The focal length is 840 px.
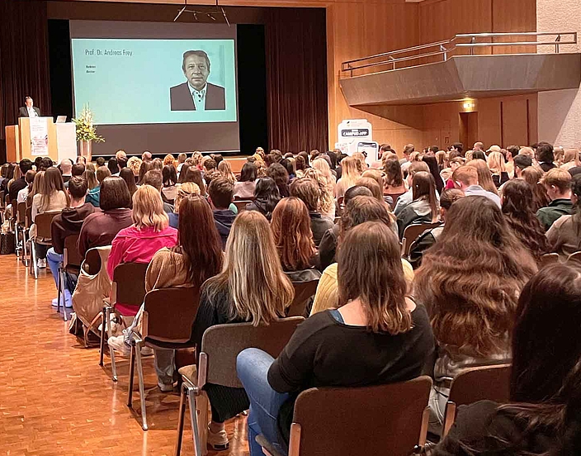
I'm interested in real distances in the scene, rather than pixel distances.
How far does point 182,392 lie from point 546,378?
2.51 metres

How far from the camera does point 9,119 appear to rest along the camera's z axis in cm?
2092

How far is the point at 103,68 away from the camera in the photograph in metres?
21.5

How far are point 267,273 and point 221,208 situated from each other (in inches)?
101

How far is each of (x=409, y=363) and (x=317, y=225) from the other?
2859mm

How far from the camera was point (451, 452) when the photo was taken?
176 cm

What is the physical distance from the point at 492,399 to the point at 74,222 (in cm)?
530

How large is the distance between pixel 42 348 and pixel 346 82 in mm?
18057

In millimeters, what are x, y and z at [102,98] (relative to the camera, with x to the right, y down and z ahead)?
(-4826, -3320, 21362)

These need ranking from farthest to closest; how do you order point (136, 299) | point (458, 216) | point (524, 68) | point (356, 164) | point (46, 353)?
point (524, 68) → point (356, 164) → point (46, 353) → point (136, 299) → point (458, 216)

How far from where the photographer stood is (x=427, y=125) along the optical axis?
24.4 m

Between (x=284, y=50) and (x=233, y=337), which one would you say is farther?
(x=284, y=50)

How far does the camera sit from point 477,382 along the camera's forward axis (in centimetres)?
277

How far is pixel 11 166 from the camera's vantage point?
14.5 meters

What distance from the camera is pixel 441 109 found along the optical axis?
2379cm

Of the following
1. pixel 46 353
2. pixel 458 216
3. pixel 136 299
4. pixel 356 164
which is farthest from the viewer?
pixel 356 164

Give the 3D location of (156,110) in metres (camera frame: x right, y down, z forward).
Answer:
(-3.53, -3.09, 21.92)

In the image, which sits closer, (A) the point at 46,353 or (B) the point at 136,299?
(B) the point at 136,299

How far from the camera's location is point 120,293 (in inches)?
205

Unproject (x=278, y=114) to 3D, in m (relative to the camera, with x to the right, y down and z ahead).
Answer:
(-0.35, -3.24, 23.98)

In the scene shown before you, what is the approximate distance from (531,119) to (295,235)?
17.2 meters

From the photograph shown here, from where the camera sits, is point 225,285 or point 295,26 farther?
point 295,26

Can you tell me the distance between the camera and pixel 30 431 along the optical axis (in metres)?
4.57
